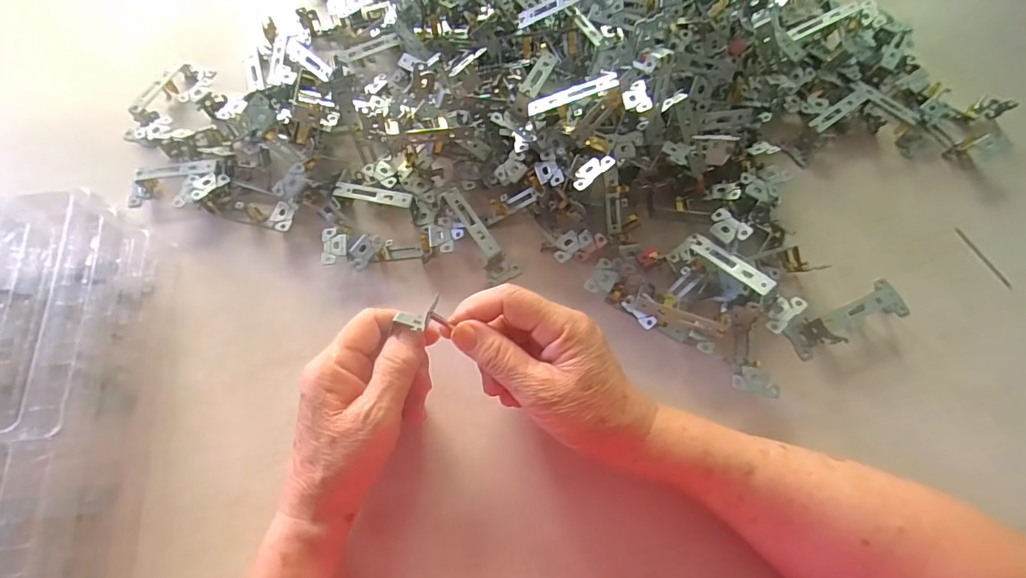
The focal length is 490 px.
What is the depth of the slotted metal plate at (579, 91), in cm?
35.9
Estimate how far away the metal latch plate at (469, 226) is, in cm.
40.0
